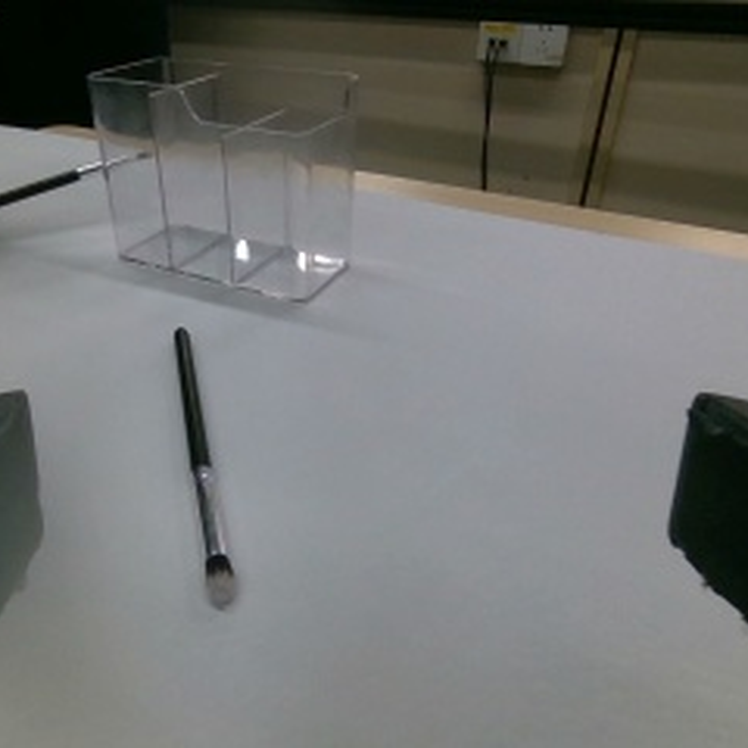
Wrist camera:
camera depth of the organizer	31 cm
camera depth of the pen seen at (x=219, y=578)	20 cm
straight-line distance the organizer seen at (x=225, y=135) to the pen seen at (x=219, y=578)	21 cm
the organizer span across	13 cm
